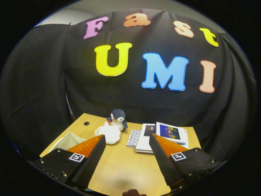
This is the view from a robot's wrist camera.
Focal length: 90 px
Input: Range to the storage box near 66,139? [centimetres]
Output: 36.6
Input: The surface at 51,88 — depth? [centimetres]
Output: 70.2
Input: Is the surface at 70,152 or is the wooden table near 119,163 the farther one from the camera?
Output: wooden table near 119,163
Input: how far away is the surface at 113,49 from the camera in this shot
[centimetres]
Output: 61.9
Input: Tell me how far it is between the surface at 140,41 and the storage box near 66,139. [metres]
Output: 0.913
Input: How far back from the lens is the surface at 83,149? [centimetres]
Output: 8.4
